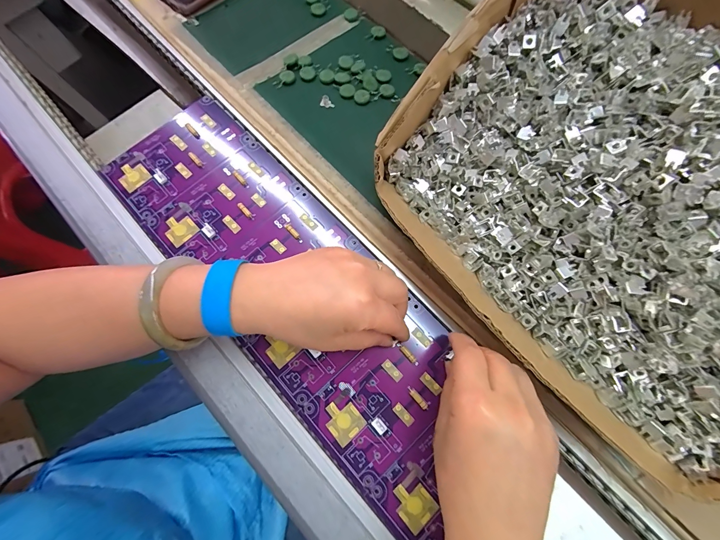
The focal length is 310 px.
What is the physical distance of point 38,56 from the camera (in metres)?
0.800

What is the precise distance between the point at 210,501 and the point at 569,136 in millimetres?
488

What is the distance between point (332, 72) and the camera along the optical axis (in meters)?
0.352

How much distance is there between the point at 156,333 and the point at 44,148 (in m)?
0.287

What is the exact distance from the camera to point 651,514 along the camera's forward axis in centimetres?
24.4

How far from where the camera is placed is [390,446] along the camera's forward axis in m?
0.260

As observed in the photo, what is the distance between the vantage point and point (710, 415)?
21.1 cm

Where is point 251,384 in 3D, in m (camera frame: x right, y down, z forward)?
(-0.092, 0.097, 0.266)

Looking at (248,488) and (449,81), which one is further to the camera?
(248,488)

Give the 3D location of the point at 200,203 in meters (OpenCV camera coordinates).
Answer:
(-0.163, -0.068, 0.322)

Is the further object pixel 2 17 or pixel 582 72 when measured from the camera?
pixel 2 17

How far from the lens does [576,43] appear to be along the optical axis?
25.6cm

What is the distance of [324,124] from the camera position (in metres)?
0.341

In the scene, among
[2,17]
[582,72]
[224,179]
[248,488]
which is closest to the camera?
[582,72]

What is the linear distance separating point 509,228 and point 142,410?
486 millimetres

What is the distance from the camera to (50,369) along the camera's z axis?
0.791 ft

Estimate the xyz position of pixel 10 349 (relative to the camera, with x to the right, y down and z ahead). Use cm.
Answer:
(-24.4, 5.5, 21.9)

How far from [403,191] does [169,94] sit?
433 millimetres

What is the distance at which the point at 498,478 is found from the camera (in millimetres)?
174

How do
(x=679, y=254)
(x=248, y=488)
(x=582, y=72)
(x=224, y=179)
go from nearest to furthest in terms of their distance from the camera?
(x=679, y=254)
(x=582, y=72)
(x=224, y=179)
(x=248, y=488)

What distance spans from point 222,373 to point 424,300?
7.37 inches

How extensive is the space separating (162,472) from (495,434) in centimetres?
36.1

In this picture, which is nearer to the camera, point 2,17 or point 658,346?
point 658,346
